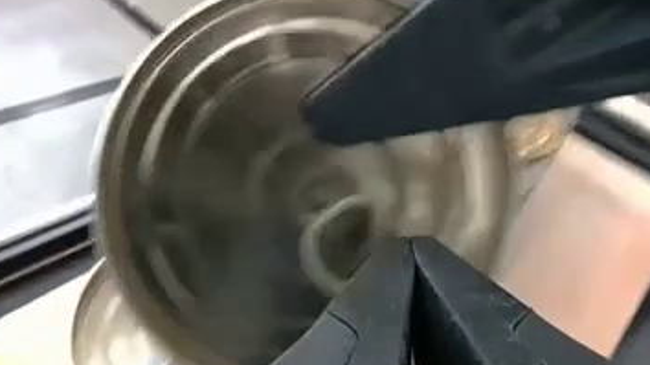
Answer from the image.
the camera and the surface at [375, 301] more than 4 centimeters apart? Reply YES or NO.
YES.

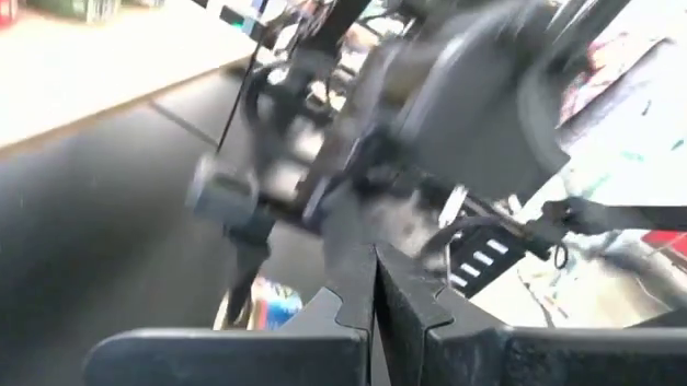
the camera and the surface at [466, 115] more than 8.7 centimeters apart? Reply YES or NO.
YES.

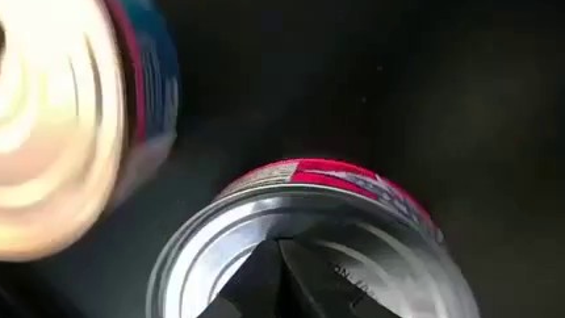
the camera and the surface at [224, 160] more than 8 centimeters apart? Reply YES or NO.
YES.

